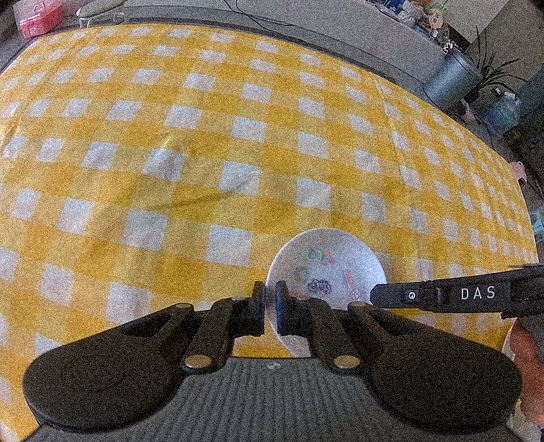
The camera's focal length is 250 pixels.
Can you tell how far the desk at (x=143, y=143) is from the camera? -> 0.187 m.
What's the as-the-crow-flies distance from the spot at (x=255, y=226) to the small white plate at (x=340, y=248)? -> 0.065 m.
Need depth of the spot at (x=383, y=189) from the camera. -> 0.239 m.
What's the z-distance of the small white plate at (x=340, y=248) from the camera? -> 0.183 m.
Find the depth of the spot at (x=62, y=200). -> 0.151 m.
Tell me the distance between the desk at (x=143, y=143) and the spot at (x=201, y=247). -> 0.106 m.
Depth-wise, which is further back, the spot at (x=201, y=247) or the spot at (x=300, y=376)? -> The spot at (x=201, y=247).
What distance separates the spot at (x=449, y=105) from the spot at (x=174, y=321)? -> 1.837 m.
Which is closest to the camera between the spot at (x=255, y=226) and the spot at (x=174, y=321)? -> The spot at (x=174, y=321).
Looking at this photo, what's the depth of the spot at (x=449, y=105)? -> 1.210 m.
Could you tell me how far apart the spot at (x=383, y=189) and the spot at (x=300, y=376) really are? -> 0.226 m.
